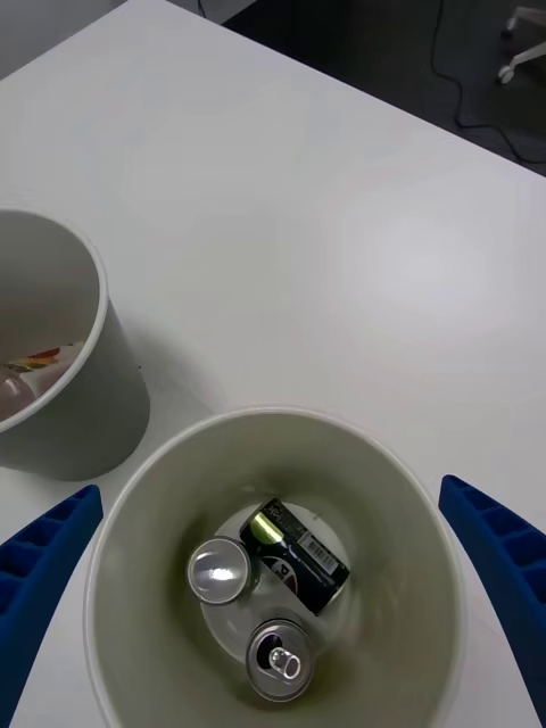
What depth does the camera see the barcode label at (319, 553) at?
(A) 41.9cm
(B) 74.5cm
(A)

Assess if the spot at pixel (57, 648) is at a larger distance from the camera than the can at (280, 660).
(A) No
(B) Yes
(B)

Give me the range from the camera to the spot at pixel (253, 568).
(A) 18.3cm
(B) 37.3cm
(B)

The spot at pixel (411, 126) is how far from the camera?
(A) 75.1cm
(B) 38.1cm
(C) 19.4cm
(A)

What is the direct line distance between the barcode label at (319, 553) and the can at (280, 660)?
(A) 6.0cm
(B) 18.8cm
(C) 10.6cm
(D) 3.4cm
(C)

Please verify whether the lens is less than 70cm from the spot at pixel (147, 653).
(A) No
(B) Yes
(B)

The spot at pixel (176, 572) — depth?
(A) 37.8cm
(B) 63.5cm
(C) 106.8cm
(A)

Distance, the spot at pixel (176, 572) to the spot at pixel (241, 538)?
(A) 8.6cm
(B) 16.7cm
(A)

